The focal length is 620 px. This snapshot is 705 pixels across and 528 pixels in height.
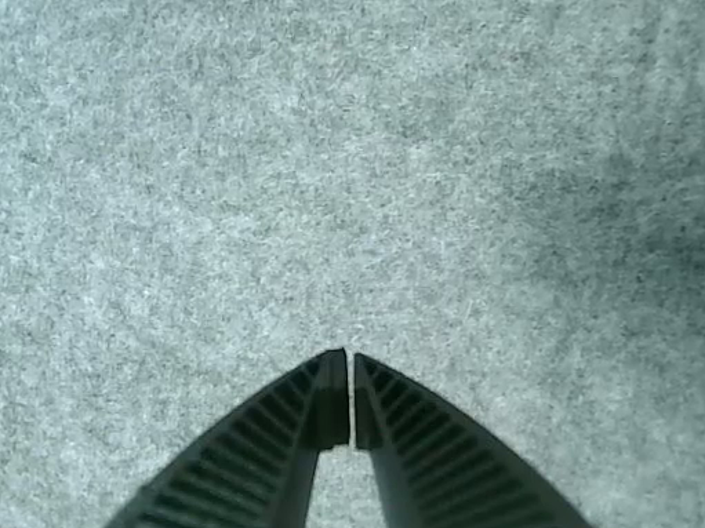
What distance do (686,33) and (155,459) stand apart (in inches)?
9.08

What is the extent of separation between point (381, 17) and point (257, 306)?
0.11 metres

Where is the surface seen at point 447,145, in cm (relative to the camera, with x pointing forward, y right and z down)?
(19.4, 3.0, -3.7)

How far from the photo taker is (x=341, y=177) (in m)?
0.21

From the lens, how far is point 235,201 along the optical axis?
22.2cm

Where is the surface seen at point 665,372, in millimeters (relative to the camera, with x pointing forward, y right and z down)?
(176, 90, 31)

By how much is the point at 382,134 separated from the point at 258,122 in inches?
1.79

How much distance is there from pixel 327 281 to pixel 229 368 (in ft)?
0.17

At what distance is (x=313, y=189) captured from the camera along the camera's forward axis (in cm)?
21.1

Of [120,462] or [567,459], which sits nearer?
[567,459]

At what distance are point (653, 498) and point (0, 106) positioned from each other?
0.898ft

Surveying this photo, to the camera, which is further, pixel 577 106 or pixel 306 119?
pixel 306 119

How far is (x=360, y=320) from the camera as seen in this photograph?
209mm

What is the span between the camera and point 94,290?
0.813ft

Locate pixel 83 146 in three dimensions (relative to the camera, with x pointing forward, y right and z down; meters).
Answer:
(0.244, -0.102, -0.045)

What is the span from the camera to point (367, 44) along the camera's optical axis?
0.20m

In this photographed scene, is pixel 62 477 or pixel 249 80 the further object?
pixel 62 477

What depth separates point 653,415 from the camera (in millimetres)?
177

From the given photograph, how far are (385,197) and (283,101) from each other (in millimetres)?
49

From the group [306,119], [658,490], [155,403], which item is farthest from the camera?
[155,403]

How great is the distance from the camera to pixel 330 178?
0.684 ft

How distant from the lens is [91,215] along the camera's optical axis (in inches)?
9.65

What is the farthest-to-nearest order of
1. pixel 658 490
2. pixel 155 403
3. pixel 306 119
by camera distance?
pixel 155 403, pixel 306 119, pixel 658 490
